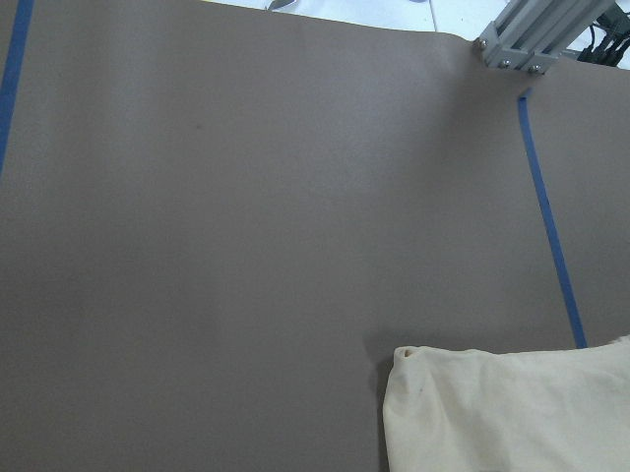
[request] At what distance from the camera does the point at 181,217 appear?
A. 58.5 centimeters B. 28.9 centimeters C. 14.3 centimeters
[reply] B.
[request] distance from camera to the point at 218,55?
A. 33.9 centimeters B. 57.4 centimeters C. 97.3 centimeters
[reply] A.
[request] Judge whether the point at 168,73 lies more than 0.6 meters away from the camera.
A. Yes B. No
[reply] B.
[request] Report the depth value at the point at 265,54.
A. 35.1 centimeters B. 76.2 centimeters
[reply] A.
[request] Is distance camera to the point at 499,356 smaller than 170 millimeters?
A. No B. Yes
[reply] A.
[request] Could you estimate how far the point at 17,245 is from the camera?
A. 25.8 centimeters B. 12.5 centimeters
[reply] A.
